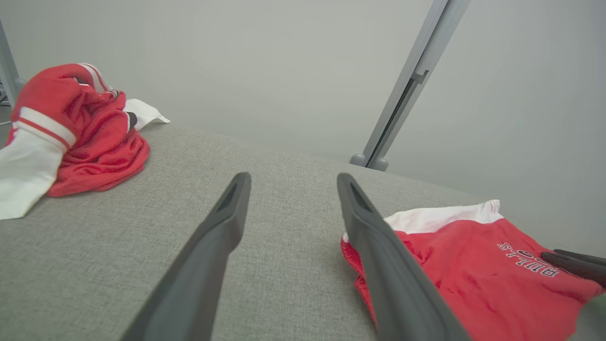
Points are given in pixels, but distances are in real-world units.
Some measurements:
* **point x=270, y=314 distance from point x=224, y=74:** 554 mm
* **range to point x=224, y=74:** 572 mm
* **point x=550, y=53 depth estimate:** 510 mm
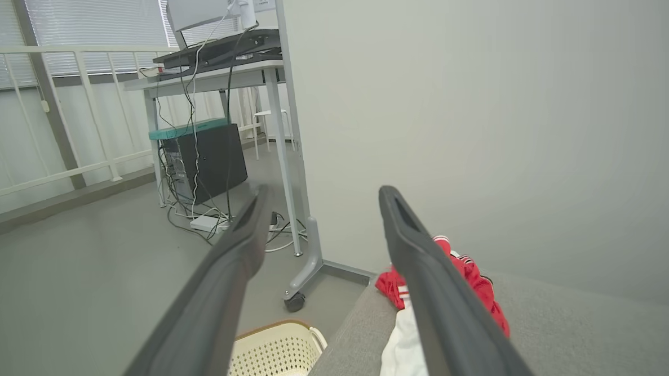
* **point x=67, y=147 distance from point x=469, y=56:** 2698 mm
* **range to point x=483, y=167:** 640 mm
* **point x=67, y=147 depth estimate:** 1974 mm
